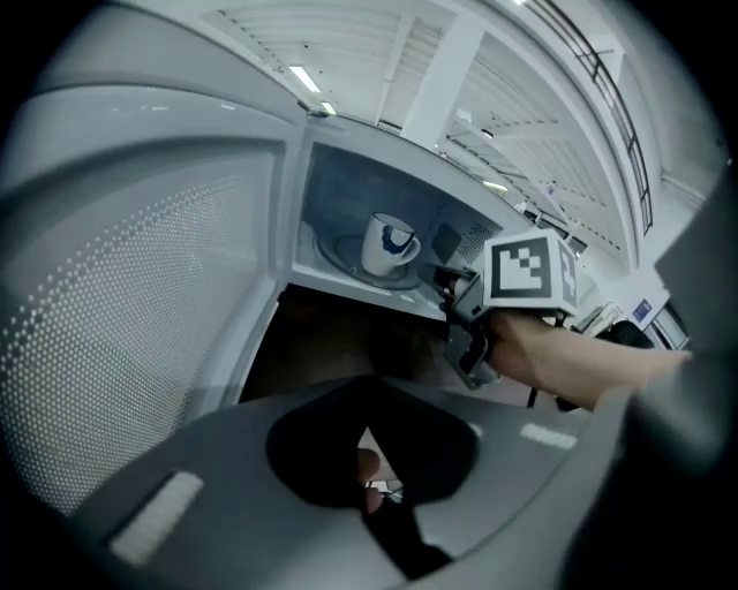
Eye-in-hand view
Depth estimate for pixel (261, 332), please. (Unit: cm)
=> around 17.7 centimeters
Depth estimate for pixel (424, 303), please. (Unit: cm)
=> around 29.1 centimeters
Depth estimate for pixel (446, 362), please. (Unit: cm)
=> around 26.7 centimeters
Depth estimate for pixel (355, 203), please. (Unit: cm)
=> around 40.6 centimeters
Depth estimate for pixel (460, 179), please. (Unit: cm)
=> around 16.3 centimeters
